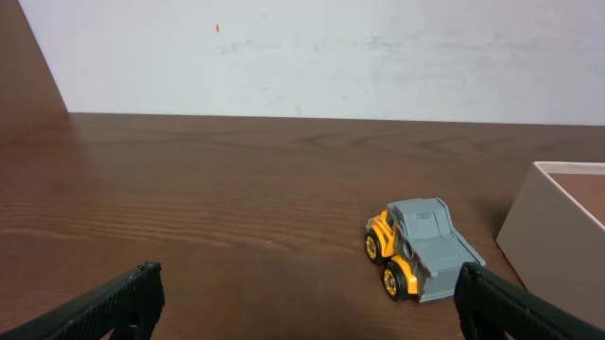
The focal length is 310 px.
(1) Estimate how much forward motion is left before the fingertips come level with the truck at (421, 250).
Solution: 11.9 centimeters
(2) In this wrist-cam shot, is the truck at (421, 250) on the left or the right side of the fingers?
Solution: Right
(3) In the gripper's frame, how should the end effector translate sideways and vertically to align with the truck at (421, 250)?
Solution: Right 9.2 centimeters, then down 9.2 centimeters
